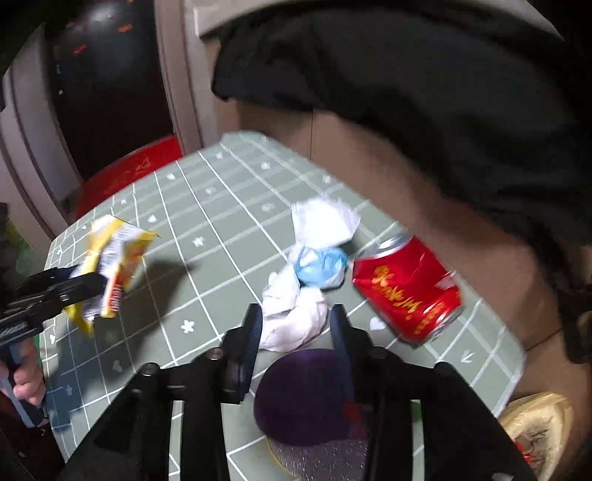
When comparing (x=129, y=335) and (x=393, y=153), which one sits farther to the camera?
(x=393, y=153)

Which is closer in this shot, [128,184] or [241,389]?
[241,389]

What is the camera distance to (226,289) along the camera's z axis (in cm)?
21.7

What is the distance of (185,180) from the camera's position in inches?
13.44

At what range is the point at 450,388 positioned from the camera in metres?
0.052

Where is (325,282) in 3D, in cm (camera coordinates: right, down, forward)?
(2.7, 2.8, 19.6)

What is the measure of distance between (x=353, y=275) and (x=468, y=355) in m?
0.152

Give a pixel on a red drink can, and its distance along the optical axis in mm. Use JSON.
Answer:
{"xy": [407, 292], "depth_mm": 173}

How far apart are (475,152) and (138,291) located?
353mm

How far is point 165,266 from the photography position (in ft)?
0.764

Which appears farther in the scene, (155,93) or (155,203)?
(155,93)

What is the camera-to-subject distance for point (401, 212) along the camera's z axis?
260 mm

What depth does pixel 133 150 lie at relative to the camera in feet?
5.200

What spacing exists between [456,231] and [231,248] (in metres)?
0.254

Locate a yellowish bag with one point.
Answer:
[537, 426]

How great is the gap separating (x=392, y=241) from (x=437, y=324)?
0.082 metres

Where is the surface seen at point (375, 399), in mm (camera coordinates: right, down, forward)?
(25, 47, 57)

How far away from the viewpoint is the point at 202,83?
20.80 inches

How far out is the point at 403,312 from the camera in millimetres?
161
